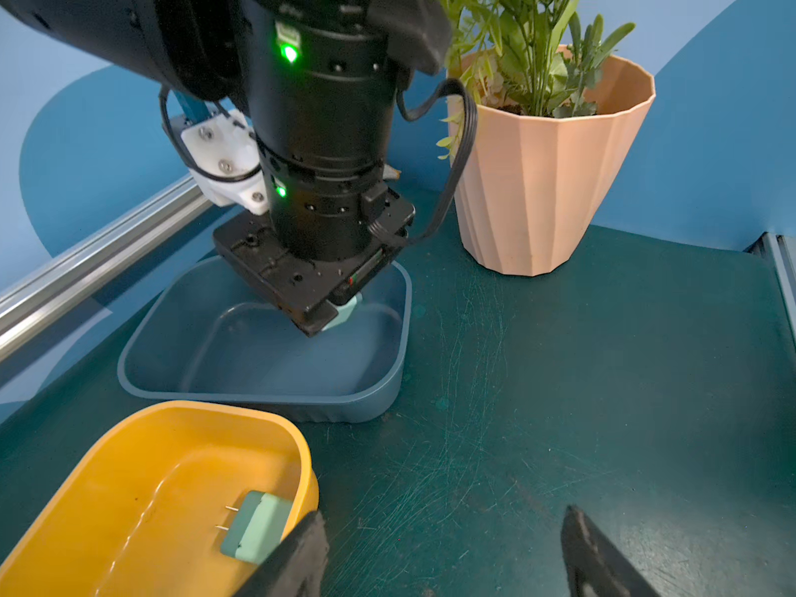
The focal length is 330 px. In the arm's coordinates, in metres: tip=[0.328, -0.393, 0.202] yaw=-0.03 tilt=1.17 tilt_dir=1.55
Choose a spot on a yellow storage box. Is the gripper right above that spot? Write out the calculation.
Yellow storage box: pixel (126, 491)
Going straight down, the gripper lands at: (448, 571)
Offset right in the picture ≈ -0.230 m
Offset up in the picture ≈ 0.041 m
Picture right, in the arm's axes = (cos(yaw), sin(yaw)) = (cos(-0.03), sin(-0.03)) = (1.000, -0.030)
Picture up, in the arm's axes = (-sin(yaw), cos(yaw)) = (0.030, 1.000)
Move = offset right × picture right + offset up × picture up = -0.230 × (1.000, -0.030) + 0.041 × (0.030, 1.000) = (-0.229, 0.048) m
New position = tip + move = (0.328, -0.393) + (-0.229, 0.048) = (0.099, -0.345) m
Distance to move = √((-0.229)² + 0.048²) = 0.234 m
Lined up (within 0.02 m)? 0.234 ≥ 0.02, so no
